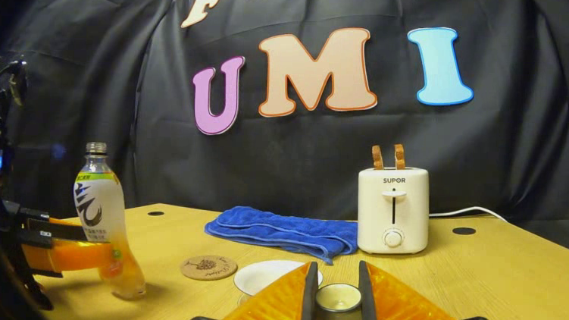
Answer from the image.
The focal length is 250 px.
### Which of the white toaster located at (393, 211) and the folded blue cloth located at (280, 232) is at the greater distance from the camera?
The folded blue cloth

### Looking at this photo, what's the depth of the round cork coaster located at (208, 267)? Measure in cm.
36.4 cm

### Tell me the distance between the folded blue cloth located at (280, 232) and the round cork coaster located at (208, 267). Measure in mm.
179 mm

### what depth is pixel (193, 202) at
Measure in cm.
92.1 cm

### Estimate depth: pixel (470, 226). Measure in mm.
451 mm

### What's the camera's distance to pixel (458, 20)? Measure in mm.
533 mm

